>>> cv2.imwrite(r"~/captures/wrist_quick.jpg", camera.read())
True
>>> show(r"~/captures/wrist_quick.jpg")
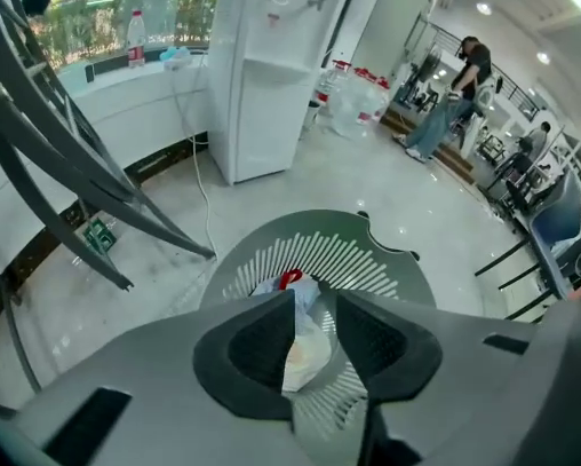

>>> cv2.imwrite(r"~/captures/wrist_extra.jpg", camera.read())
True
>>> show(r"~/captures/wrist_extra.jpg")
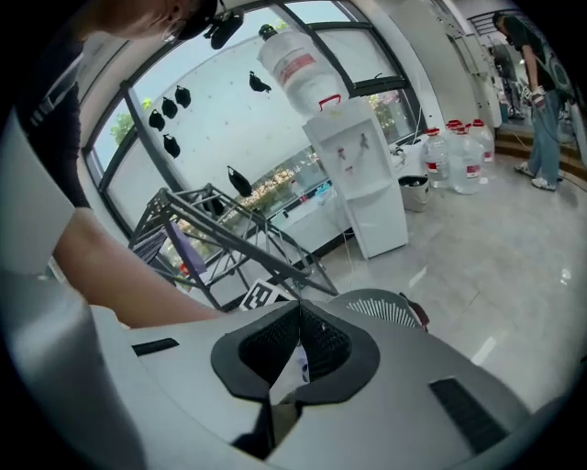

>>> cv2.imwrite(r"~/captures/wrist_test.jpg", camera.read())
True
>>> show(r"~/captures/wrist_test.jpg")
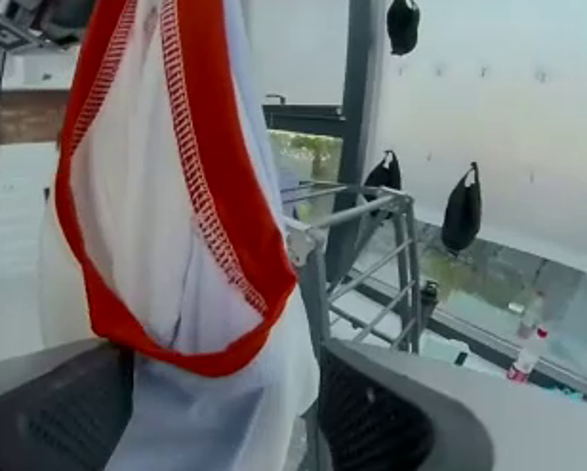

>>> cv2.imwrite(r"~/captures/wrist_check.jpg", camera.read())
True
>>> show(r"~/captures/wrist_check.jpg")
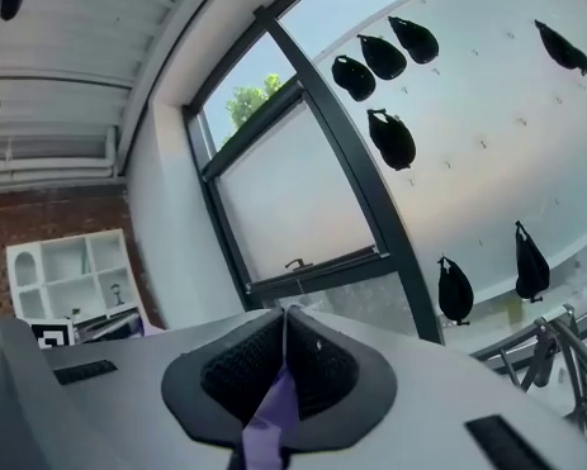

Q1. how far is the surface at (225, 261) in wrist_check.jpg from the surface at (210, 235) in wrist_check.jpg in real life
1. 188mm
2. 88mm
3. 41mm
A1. 1

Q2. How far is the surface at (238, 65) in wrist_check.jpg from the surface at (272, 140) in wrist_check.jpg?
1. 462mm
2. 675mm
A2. 2

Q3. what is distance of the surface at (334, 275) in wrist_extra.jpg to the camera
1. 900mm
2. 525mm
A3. 1

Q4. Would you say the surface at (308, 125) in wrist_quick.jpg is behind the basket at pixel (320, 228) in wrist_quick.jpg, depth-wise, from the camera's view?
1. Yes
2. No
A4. 1

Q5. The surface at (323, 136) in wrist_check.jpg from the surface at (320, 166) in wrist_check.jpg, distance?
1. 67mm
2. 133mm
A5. 2

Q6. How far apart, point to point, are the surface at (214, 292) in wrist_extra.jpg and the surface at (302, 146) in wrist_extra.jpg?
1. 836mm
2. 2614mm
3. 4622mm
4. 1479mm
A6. 4

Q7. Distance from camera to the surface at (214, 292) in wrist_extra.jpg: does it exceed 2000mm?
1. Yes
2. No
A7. 2

